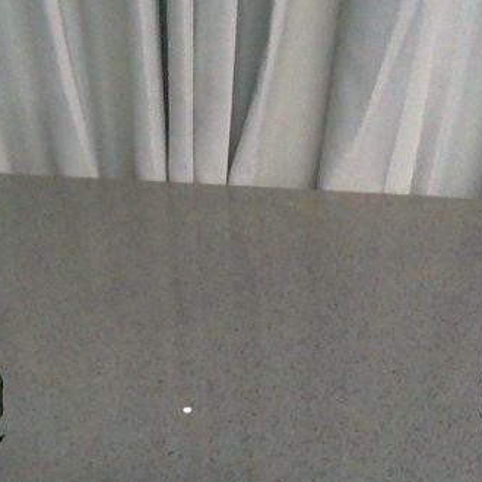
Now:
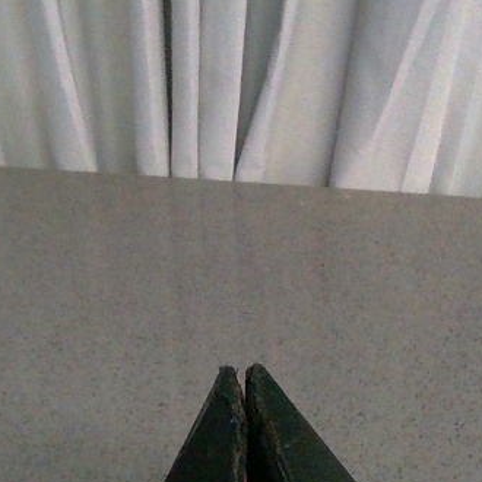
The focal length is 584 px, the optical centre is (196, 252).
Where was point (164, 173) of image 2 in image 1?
[161, 178]
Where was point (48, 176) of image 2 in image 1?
[53, 181]
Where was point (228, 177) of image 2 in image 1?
[222, 181]
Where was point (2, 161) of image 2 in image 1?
[8, 168]
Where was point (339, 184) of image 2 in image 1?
[325, 187]
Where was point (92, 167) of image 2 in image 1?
[94, 173]
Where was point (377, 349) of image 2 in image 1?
[358, 332]
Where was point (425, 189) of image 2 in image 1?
[406, 190]
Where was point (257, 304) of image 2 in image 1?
[249, 294]
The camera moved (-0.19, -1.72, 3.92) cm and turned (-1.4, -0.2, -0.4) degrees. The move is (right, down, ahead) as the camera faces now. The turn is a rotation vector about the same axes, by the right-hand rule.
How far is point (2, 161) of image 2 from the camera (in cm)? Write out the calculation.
Match in image 1: (8, 168)
Lens distortion: small
Corrected for the turn = (8, 168) rotated by (1.4, 0.2, 0.4) degrees = (10, 152)
Parallax in y = 152 - 161 = -9 px, too small to triangulate
Depth by eye ≈ 72.0 cm
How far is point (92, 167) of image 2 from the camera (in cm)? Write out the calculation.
Match in image 1: (94, 173)
Lens distortion: small
Corrected for the turn = (94, 173) rotated by (1.4, 0.2, 0.4) degrees = (96, 158)
Parallax in y = 158 - 167 = -9 px, too small to triangulate
Depth by eye ≈ 69.3 cm
